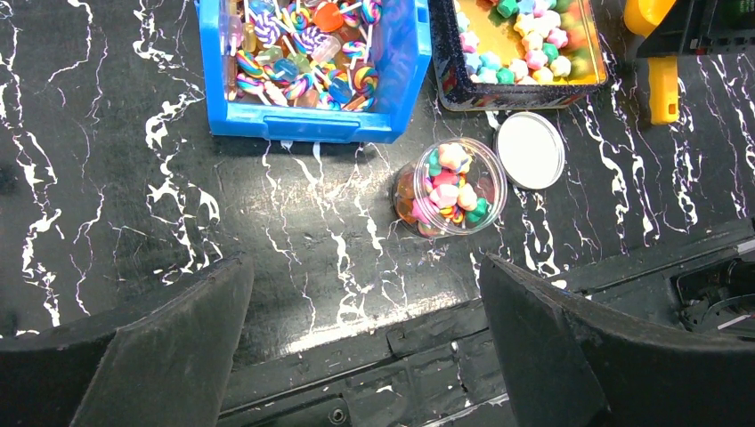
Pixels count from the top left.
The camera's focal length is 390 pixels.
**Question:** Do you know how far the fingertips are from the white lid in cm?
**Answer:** about 33.8 cm

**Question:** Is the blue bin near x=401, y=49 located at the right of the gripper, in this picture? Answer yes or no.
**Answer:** yes

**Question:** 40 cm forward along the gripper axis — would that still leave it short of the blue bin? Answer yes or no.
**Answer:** no

